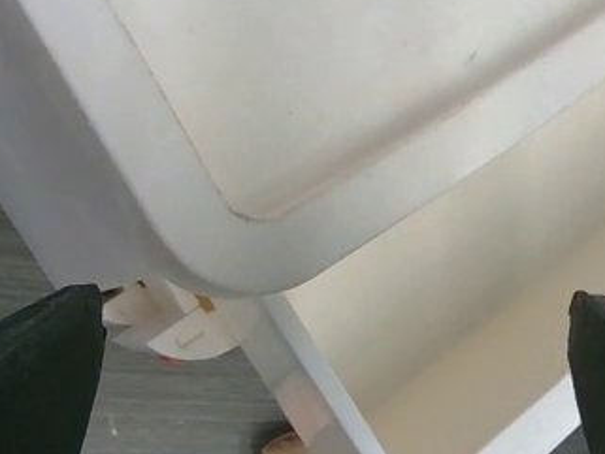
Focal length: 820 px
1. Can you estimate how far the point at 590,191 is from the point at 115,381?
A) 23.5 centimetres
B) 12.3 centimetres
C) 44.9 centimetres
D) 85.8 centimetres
A
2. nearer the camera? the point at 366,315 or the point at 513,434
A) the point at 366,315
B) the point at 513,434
B
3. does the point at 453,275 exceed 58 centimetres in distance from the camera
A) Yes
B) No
B
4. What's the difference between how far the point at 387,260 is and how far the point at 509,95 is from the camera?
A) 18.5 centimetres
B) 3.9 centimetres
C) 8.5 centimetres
C
